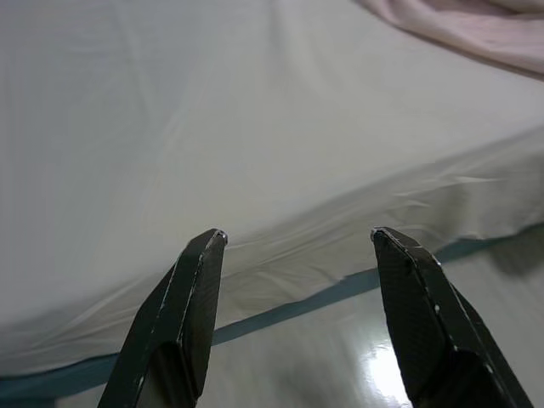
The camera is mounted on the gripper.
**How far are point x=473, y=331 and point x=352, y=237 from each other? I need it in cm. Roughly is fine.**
36 cm

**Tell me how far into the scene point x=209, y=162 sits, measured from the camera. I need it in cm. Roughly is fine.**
42 cm

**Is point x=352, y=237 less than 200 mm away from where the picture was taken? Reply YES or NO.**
NO

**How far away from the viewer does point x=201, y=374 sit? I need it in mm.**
80 mm

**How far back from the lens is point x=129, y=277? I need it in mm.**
386 mm

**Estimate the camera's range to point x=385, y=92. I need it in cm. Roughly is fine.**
43 cm

